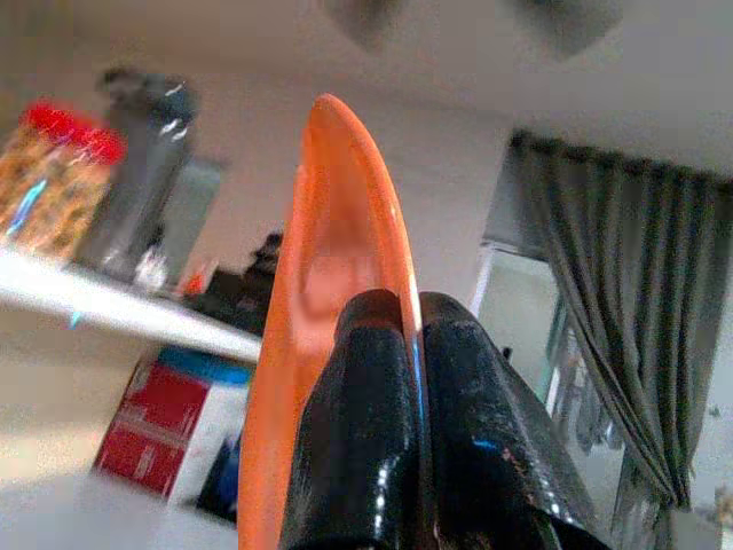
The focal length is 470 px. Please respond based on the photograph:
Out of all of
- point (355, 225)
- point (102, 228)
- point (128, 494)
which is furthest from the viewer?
point (128, 494)

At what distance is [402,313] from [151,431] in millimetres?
863

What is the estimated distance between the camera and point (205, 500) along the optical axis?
0.857 meters

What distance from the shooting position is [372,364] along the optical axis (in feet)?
0.211

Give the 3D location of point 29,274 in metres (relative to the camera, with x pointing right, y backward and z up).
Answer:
(-0.267, -0.361, -0.004)

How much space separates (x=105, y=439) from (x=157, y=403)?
106mm

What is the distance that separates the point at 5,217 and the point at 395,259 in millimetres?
503

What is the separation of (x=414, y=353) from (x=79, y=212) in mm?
537

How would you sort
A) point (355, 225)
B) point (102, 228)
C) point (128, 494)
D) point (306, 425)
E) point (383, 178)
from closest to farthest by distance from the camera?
point (306, 425), point (383, 178), point (355, 225), point (102, 228), point (128, 494)

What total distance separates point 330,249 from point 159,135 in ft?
1.789

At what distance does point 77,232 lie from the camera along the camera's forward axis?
50.3cm

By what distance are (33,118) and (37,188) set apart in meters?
0.078

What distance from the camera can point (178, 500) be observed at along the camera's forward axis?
0.801 meters

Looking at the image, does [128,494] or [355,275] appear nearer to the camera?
[355,275]

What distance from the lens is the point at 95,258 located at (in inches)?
22.56

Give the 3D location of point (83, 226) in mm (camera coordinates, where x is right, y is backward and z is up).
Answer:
(-314, -507, 47)

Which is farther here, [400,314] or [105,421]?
[105,421]

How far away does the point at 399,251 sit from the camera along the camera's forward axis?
0.085 m

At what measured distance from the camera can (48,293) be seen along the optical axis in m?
0.388

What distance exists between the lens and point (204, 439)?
83.8 centimetres

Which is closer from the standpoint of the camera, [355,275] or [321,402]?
[321,402]

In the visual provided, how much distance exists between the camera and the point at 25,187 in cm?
45.4

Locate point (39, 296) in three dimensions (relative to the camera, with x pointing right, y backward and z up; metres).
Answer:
(-0.274, -0.383, -0.023)
